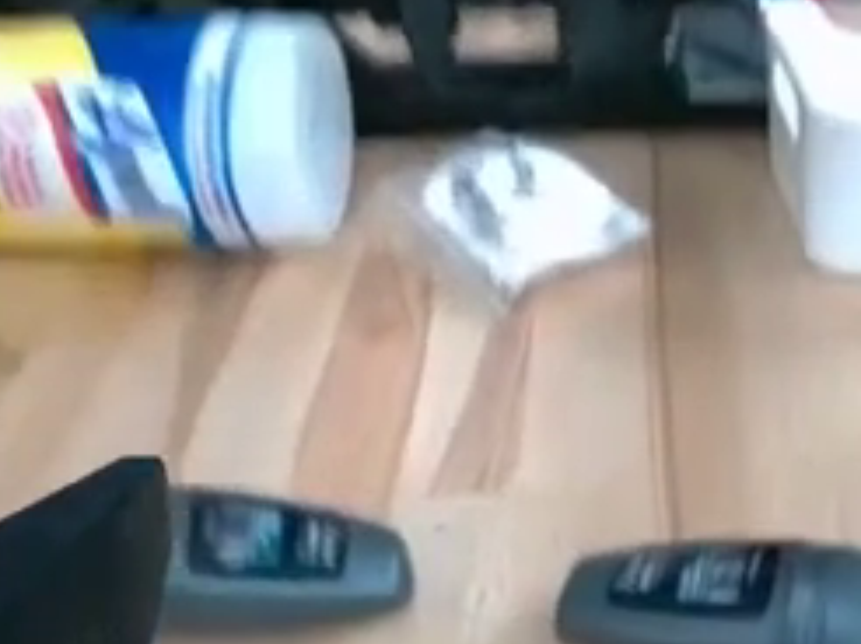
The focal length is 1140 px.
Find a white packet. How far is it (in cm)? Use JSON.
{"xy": [512, 211], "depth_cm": 50.7}
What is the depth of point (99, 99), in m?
0.50
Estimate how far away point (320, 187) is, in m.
0.54
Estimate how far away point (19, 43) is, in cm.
52.3
